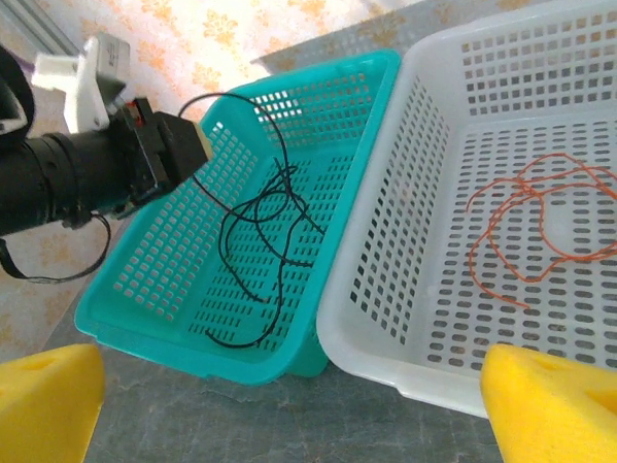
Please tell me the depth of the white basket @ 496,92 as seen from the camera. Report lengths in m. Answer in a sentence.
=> The camera sees the white basket @ 496,92 at a depth of 0.408 meters.
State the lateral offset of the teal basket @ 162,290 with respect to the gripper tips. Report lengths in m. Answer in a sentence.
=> The off-center distance of the teal basket @ 162,290 from the gripper centerline is 0.143 meters to the left.
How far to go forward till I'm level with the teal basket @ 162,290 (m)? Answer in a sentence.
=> Looking down the gripper's axis, the fingertips are behind the teal basket @ 162,290 by 0.293 meters.
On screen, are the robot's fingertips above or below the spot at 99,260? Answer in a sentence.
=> The robot's fingertips appear below the spot at 99,260 in the image.
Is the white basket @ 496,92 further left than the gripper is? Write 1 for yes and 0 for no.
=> 0
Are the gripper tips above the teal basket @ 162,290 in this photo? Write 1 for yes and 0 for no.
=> 0.
